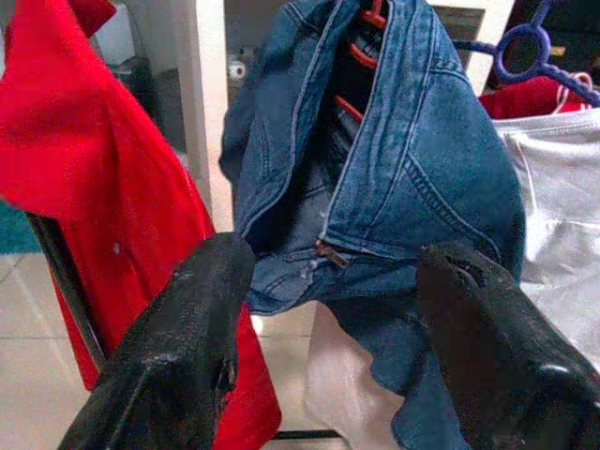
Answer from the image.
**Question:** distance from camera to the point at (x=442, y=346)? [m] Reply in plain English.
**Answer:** Depth: 0.087 meters.

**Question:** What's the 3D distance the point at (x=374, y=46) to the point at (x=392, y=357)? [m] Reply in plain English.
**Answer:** Close to 0.364 meters.

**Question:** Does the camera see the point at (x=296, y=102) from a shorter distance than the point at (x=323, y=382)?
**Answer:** Yes

